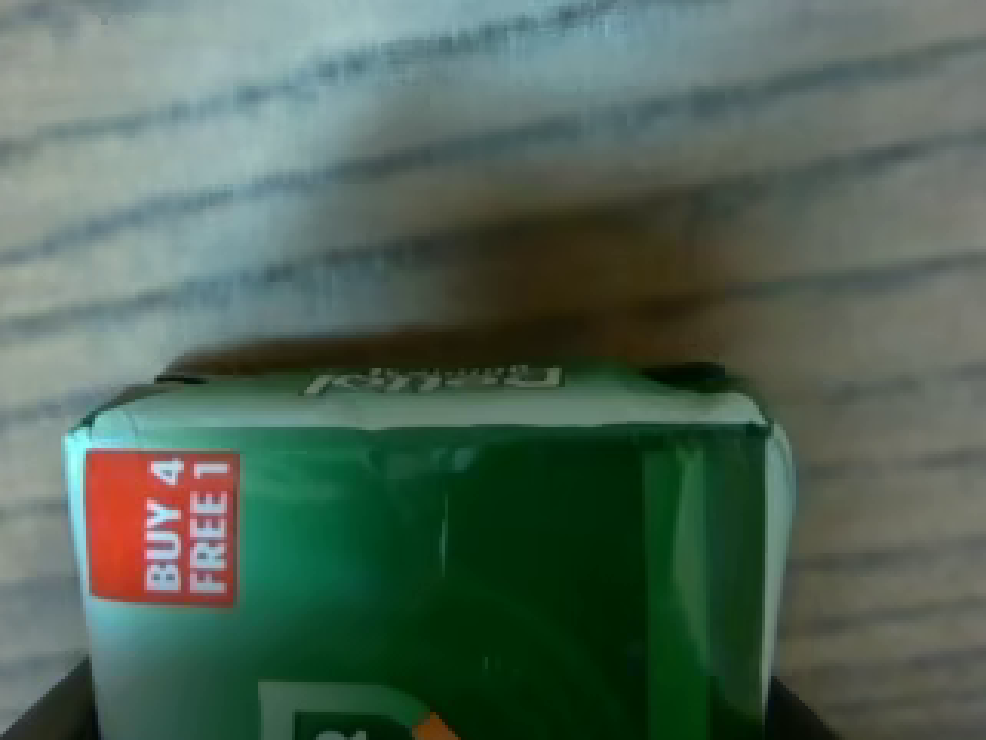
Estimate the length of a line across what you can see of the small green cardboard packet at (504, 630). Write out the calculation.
Physical size ≈ 4.9 cm
Opposite edges: (90, 630), (775, 630)
Size in the image = 775 - 90 = 685 px
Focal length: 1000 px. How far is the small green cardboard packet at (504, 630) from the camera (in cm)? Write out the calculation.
Distance from the camera = focal length × physical size / size in the image = 1000 × 4.9 / 685 = 7.2 cm
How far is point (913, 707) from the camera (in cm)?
9.8
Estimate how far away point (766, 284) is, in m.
0.09
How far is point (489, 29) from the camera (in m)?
0.09
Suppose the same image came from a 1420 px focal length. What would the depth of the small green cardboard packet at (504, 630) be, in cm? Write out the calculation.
Distance from the camera = focal length × physical size / size in the image = 1420 × 4.9 / 685 = 10.2 cm
